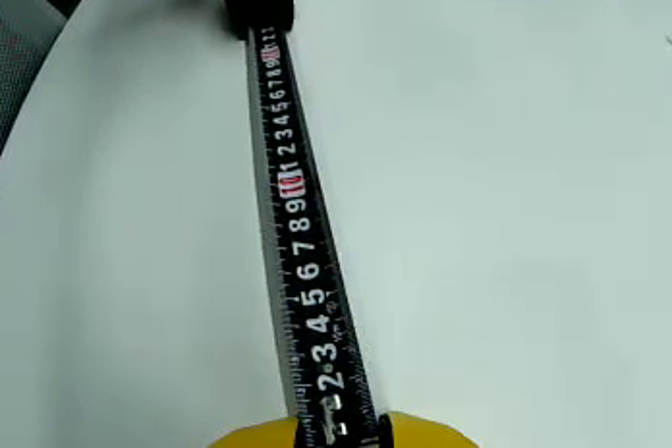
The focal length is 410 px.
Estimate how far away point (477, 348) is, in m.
0.143
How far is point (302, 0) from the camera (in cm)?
27.7
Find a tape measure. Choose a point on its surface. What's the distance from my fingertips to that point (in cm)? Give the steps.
Where the fingertips would meet: pixel (354, 401), depth ≈ 12.5 cm
Tape measure: pixel (315, 335), depth ≈ 13.5 cm
Forward = object depth - fingertip depth = 13.5 - 12.5 = 1.0 cm
Right of the fingertips ≈ -1.3 cm
Down from the fingertips ≈ -2.1 cm
Straight-line distance = √(forward² + right² + down²) = √(1.0² + (-1.3)² + (-2.1)²) = 2.7 cm
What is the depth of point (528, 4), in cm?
27.3
